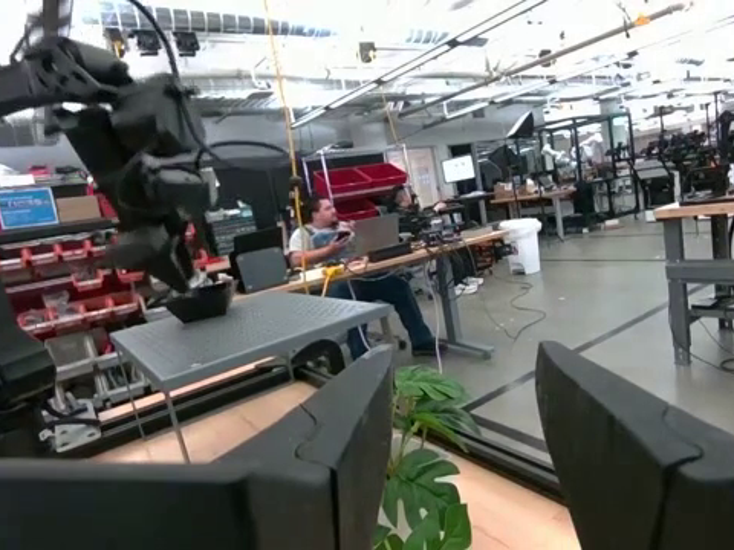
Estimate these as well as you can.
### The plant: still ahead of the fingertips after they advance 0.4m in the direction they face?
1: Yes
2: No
2: No

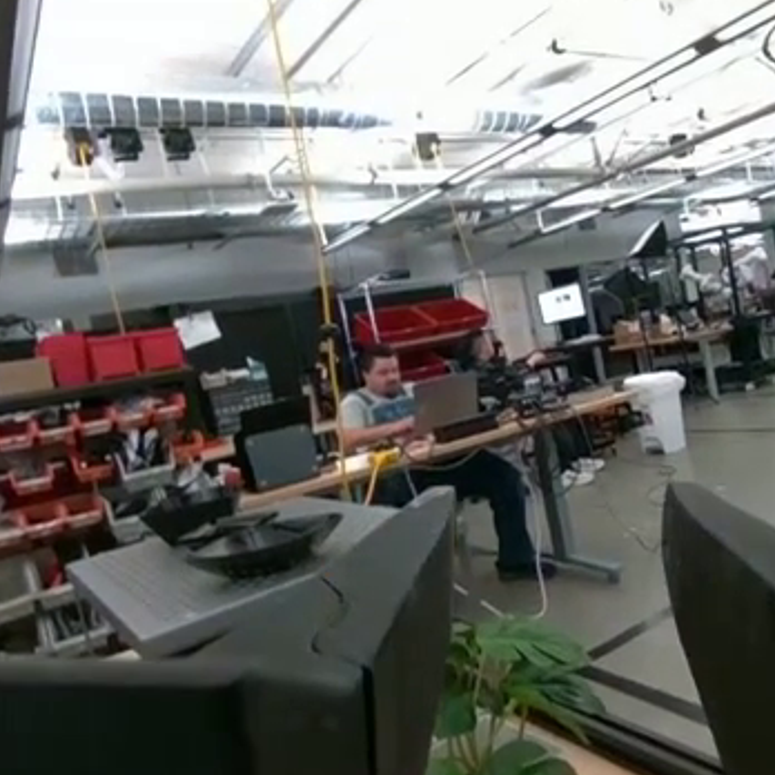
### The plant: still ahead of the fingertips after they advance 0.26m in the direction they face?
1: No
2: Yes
1: No

